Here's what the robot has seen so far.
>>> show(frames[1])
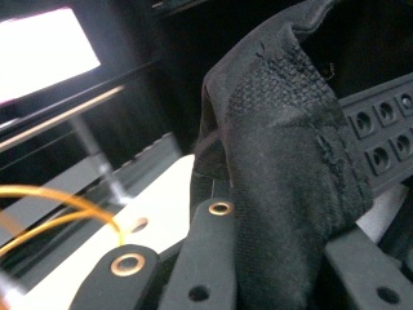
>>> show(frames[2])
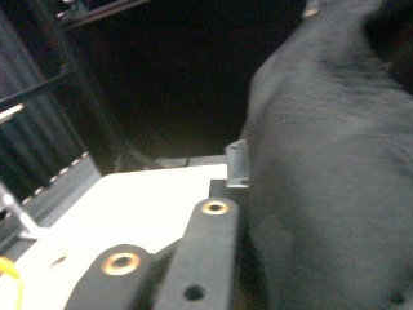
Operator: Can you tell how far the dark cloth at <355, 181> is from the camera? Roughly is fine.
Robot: It's 6 centimeters away.
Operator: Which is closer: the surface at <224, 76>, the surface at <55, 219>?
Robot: The surface at <224, 76> is in front.
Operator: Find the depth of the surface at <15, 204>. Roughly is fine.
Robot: About 164 centimeters.
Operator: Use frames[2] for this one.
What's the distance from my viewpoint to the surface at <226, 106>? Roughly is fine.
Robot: Approximately 108 centimeters.
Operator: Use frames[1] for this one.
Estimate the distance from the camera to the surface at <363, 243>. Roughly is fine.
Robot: Its depth is about 6 centimeters.
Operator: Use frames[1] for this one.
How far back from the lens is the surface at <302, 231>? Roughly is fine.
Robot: It's about 6 centimeters away.
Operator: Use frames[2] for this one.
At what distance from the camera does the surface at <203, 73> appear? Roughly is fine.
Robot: The depth is 104 centimeters.
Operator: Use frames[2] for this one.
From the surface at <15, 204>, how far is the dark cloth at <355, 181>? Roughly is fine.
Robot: It comes to 194 centimeters.
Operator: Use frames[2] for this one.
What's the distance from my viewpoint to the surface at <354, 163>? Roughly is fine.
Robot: Its depth is about 6 centimeters.
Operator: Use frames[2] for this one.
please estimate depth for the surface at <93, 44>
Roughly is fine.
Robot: 111 centimeters.
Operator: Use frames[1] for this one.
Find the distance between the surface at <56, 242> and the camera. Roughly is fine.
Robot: The depth is 180 centimeters.
